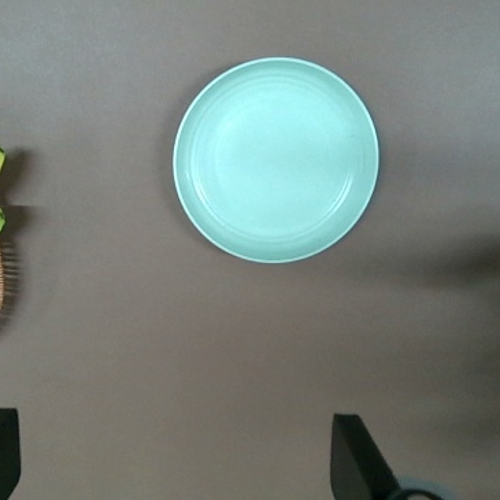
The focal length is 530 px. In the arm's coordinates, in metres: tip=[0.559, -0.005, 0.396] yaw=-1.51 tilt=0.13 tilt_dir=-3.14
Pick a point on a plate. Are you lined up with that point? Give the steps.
Plate: pixel (277, 144)
Where the gripper would land: (202, 221)
Error right in the image ≈ 0.076 m
Error up in the image ≈ 0.075 m
Image right, in the arm's axes = (cos(yaw), sin(yaw)) = (cos(-1.51), sin(-1.51)) = (0.061, -0.998)
Image up, in the arm's axes = (-sin(yaw), cos(yaw)) = (0.998, 0.061)
Move = error right × image right + error up × image up = 0.076 × (0.061, -0.998) + 0.075 × (0.998, 0.061) = (0.079, -0.071) m
Goal = tip + move = (0.559, -0.005) + (0.079, -0.071) = (0.638, -0.076) m
Length of the move = √(0.079² + (-0.071)²) = 0.106 m
Lined up (within 0.02 m)? 0.106 ≥ 0.02, so no
